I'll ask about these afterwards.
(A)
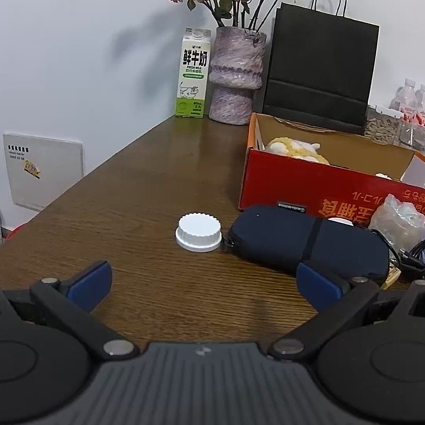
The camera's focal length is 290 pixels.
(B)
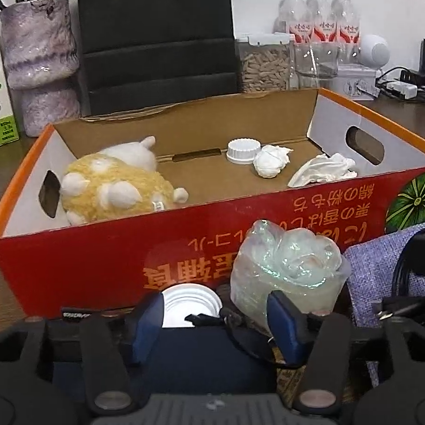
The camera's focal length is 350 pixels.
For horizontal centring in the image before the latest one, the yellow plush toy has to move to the left.
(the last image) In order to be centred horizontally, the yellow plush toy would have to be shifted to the right.
